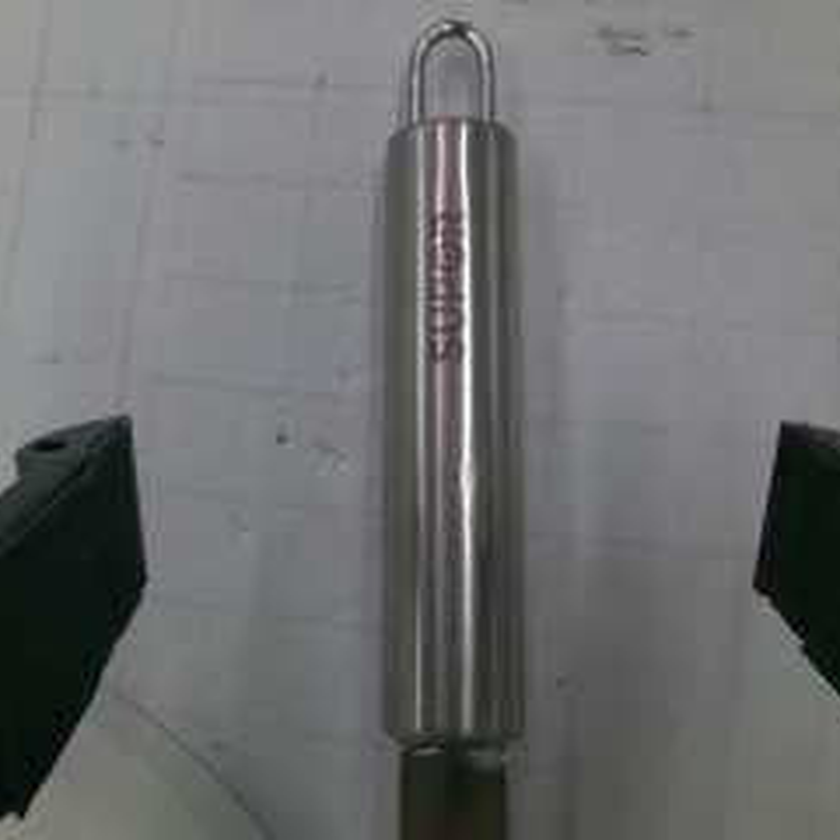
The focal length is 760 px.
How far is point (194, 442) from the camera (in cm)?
14.0
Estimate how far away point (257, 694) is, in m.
0.134
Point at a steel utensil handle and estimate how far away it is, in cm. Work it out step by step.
Location: (446, 435)
Endpoints: (390, 383), (516, 383)
Span in the image = 516 - 390 = 126 px
Actual span ≈ 2.1 cm
Distance from the camera = focal length × actual span / span in the image = 760 × 2.1 / 126 = 12.7 cm
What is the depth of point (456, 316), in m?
0.123
